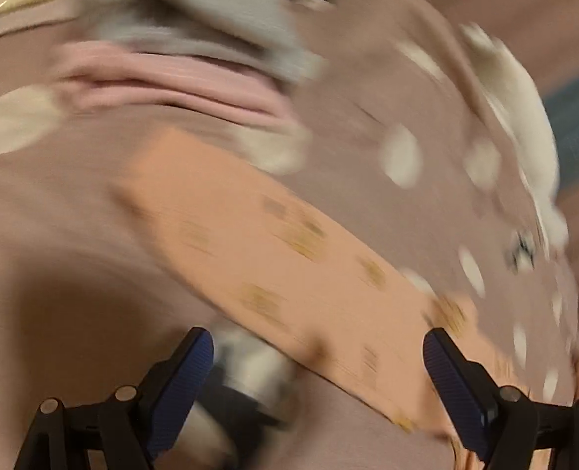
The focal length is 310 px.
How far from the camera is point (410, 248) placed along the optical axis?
0.308 m

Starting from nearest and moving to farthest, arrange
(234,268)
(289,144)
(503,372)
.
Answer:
(234,268) < (289,144) < (503,372)

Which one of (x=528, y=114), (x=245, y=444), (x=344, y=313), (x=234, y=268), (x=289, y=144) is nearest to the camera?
(x=245, y=444)

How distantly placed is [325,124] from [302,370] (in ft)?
0.786

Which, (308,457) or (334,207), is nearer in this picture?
(308,457)

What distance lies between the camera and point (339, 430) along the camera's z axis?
0.166 metres

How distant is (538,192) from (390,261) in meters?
0.503

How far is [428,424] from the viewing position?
200 millimetres

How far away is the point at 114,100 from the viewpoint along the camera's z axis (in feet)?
0.495

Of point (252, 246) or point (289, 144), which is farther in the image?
point (289, 144)

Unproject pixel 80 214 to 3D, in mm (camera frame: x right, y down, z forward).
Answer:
(-115, -13, 137)

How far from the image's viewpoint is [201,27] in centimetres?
17.3

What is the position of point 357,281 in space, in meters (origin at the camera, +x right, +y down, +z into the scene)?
(0.054, 0.037, 0.238)

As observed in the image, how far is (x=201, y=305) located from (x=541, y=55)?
4.226ft

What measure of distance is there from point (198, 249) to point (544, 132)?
25.46 inches

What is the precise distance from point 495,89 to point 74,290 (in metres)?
0.635

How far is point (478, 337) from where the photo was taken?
1.027ft

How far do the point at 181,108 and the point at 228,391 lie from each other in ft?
0.580

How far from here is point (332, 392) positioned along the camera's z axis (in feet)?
0.586

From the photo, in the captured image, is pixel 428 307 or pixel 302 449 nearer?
pixel 302 449

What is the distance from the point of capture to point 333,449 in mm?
157

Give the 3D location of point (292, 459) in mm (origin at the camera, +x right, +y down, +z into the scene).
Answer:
(-2, 130, 141)

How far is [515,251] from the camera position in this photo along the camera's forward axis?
1.390ft
